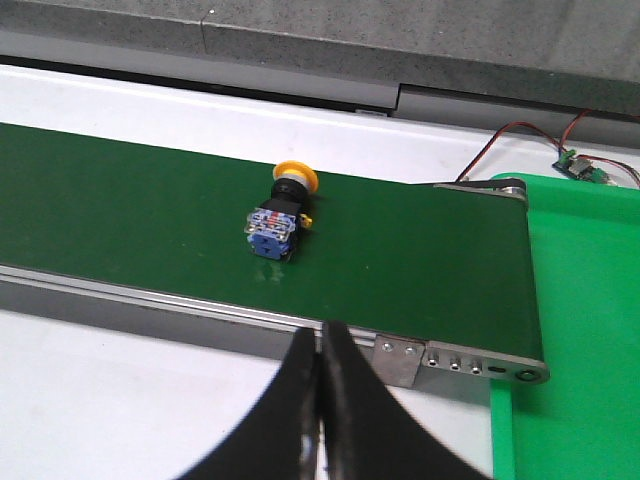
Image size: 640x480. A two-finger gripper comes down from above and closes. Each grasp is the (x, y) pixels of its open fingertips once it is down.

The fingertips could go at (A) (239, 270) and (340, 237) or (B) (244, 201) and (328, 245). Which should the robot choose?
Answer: B

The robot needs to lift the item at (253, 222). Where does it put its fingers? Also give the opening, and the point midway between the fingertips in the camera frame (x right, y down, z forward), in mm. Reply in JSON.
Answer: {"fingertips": [[244, 219], [310, 247]], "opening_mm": 57, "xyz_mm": [-30, 4, 373]}

